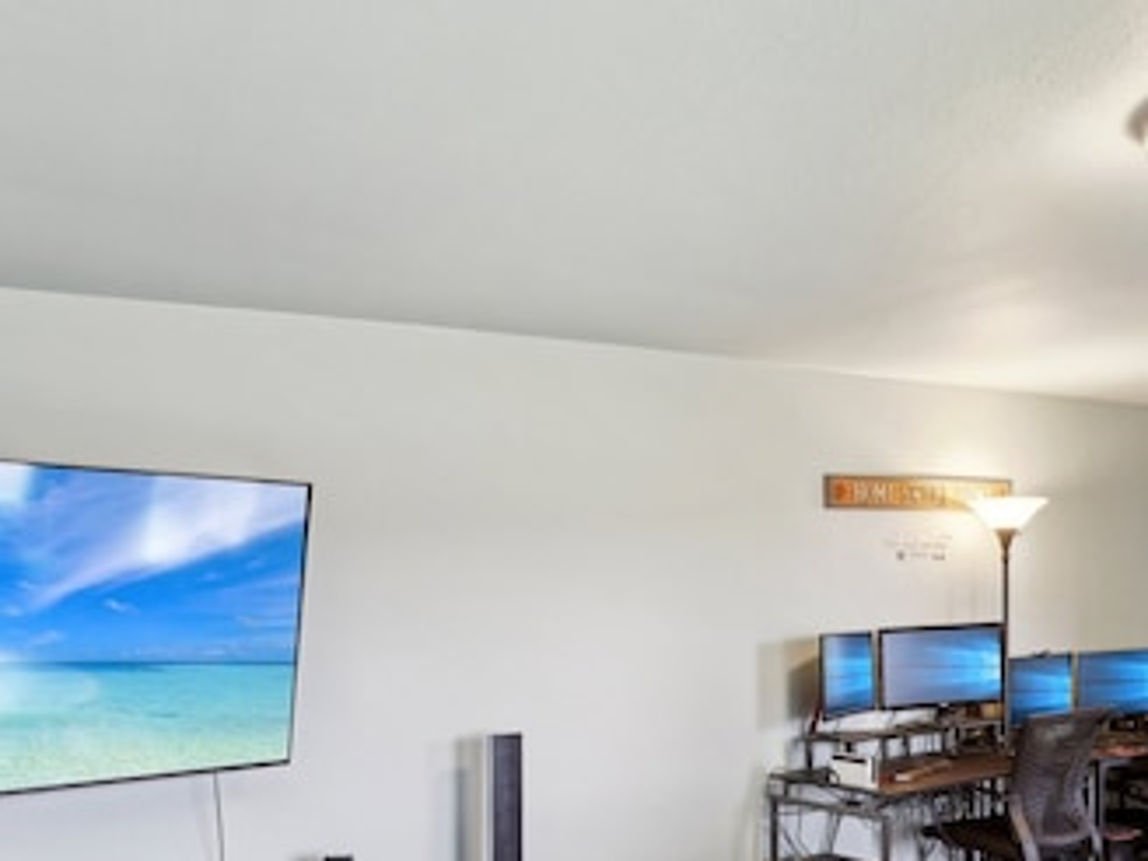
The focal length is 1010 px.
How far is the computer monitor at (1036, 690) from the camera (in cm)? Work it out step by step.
Edge pixels: (1014, 656), (1014, 728)
Real size ≈ 30.8 cm
Apparent size = 728 - 656 = 72 px
Distance from the camera = focal length × real size / apparent size = 1010 × 30.8 / 72 = 432.1 cm
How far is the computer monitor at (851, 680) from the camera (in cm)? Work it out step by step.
Edge pixels: (846, 632), (846, 715)
Real size ≈ 31.8 cm
Apparent size = 715 - 632 = 83 px
Distance from the camera = focal length × real size / apparent size = 1010 × 31.8 / 83 = 387.0 cm
